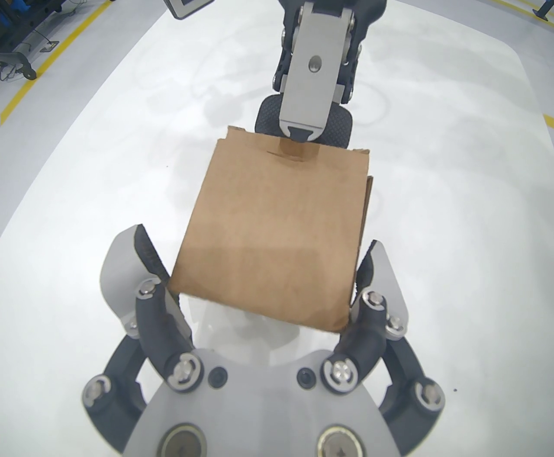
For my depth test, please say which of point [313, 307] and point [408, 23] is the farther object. point [408, 23]
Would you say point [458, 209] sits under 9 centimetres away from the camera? no
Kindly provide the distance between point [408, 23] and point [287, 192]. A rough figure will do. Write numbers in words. forty-three centimetres
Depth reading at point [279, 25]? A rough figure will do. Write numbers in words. twenty-eight centimetres
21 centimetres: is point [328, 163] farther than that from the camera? no
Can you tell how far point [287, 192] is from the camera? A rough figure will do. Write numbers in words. eleven centimetres
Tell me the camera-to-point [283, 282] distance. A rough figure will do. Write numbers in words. nine centimetres
